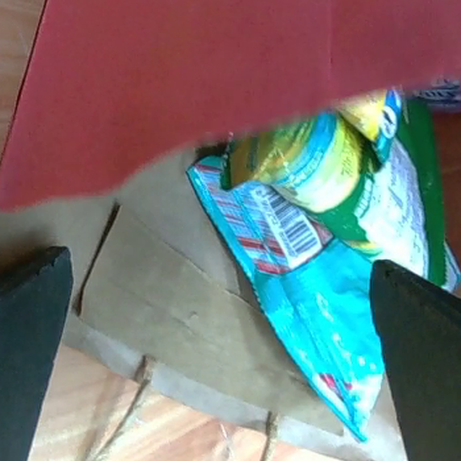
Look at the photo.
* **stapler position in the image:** No stapler in this image
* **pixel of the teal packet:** (318,302)
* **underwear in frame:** No
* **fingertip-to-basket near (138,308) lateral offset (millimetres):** Not in the image
